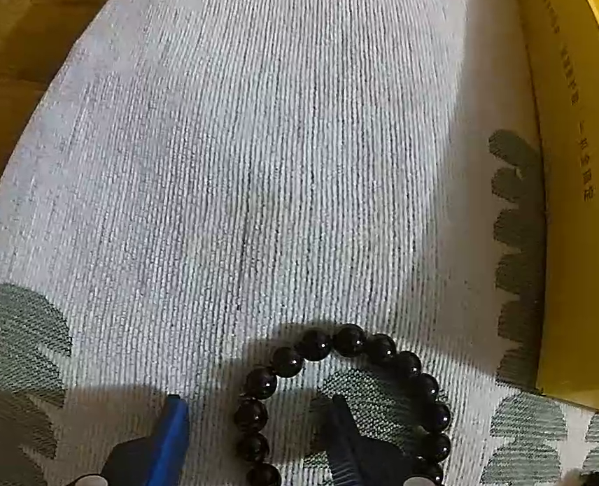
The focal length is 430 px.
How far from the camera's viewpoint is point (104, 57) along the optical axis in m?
0.159

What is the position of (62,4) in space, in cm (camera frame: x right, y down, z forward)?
(-43.0, -47.9, 65.0)

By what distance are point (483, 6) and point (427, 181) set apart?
0.399ft

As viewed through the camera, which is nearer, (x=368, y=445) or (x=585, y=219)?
(x=368, y=445)

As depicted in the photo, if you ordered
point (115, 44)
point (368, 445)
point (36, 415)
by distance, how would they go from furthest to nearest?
point (115, 44) → point (36, 415) → point (368, 445)

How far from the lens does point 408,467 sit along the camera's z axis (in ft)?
0.267

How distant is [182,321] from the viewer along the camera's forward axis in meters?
0.124

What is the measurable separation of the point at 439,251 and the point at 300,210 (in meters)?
0.048

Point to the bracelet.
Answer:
(252, 415)

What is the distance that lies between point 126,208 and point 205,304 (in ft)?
0.141

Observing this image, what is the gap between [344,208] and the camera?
13.8 centimetres

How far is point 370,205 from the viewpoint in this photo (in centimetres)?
14.0

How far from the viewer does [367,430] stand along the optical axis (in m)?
0.120

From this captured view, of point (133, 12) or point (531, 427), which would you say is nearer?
point (531, 427)

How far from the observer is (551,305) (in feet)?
0.446

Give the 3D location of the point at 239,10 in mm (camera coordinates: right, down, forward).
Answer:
(-22, -100, 165)

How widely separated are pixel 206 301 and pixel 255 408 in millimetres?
35

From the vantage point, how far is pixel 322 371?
123 millimetres
